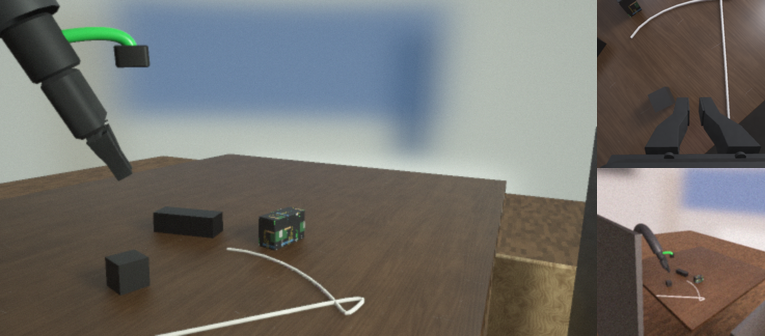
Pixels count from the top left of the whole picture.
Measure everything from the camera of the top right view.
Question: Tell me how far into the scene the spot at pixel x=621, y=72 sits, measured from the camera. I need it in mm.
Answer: 303

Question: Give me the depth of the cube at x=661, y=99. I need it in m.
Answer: 0.246

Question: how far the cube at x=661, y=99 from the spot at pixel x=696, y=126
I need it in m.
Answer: 0.107

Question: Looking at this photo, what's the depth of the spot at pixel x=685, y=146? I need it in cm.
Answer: 27.6

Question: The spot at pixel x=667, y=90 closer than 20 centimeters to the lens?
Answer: nope

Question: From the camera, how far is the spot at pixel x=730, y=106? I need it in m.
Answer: 0.270

